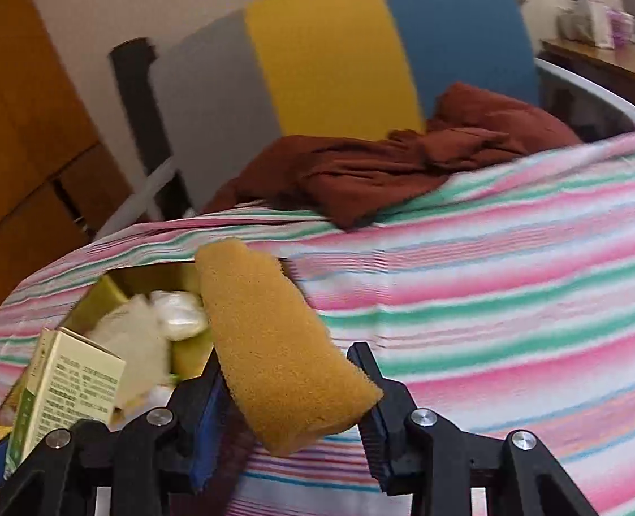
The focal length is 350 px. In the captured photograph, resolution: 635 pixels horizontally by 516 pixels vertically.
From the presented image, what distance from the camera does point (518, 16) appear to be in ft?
2.123

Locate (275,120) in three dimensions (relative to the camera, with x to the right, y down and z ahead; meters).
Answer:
(-0.111, -0.380, 0.904)

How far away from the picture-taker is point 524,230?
0.282 meters

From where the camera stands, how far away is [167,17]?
0.963 m

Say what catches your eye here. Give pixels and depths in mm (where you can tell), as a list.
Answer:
- tin (143, 287)
- yellow sponge (279, 350): 87 mm
- oil box (72, 395): 95 mm

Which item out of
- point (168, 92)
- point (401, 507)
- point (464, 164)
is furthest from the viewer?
point (168, 92)

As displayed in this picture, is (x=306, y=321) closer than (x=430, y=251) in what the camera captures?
Yes

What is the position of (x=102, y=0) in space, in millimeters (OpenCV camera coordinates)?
(-823, -1034, 890)

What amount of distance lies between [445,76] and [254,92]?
519 millimetres

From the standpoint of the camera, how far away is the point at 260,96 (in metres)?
0.879

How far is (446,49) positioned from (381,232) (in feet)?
2.280

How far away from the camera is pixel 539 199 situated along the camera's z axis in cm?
30.5

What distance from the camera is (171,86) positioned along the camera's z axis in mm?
921

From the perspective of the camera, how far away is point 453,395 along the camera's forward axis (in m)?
0.189

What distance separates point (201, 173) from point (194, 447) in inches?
41.97

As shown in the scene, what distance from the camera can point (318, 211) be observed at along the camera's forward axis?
40.4cm

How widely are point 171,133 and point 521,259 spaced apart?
1046mm
